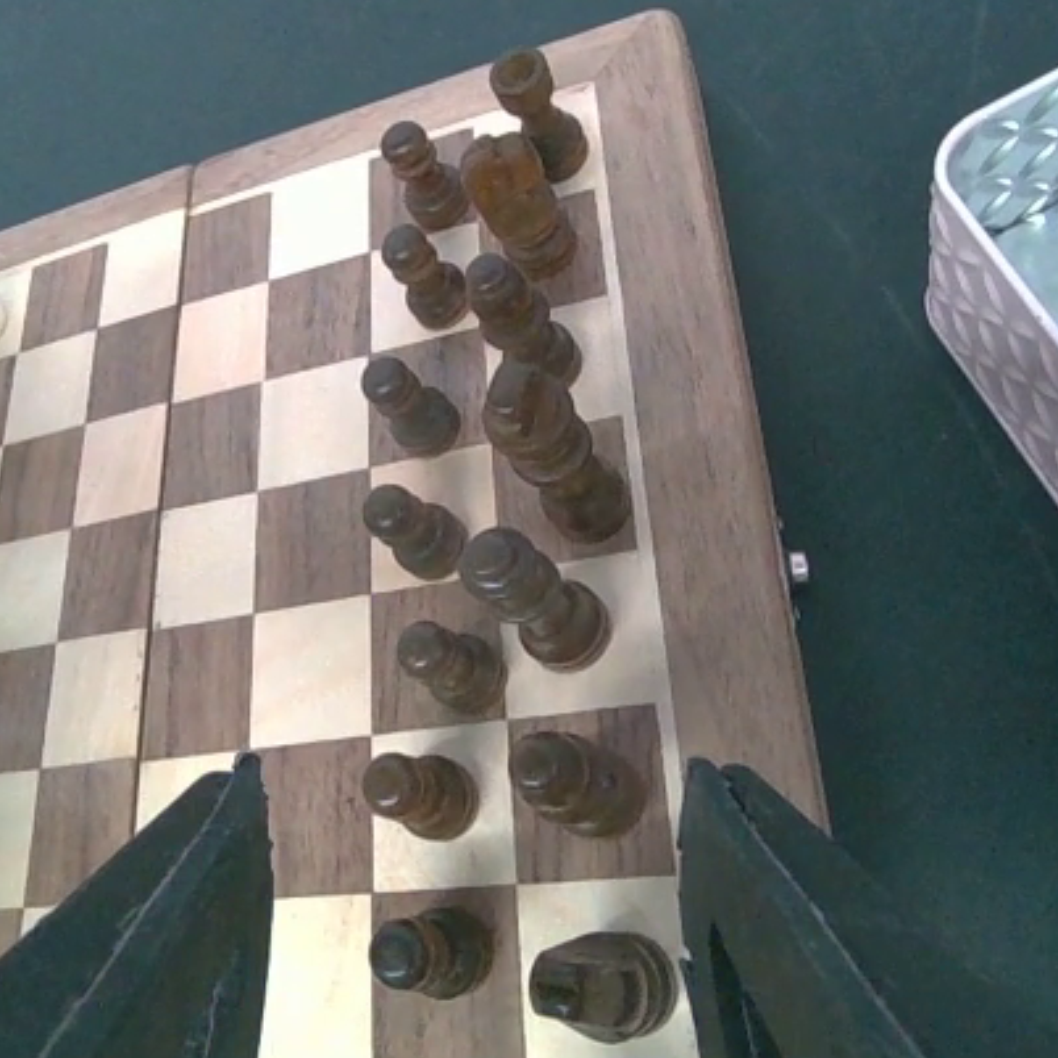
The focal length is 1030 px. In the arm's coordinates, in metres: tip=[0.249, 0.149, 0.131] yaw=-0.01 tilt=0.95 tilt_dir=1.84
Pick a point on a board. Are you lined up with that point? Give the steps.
Board: pixel (172, 582)
Where the gripper would land if it went straight down: (706, 894)
Offset right in the picture ≈ -0.115 m
Offset up in the picture ≈ 0.071 m
Picture right, in the arm's axes = (cos(yaw), sin(yaw)) = (cos(-0.01), sin(-0.01)) = (1.000, -0.010)
Picture up, in the arm's axes = (-sin(yaw), cos(yaw)) = (0.010, 1.000)
Move = offset right * picture right + offset up * picture up = -0.115 * (1.000, -0.010) + 0.071 * (0.010, 1.000) = (-0.114, 0.072) m
Target = tip + move = (0.249, 0.149) + (-0.114, 0.072) = (0.135, 0.221) m
Distance to move = sqrt((-0.114)^2 + 0.072^2) = 0.135 m
Lined up (within 0.02 m)? 0.135 >= 0.02, so no
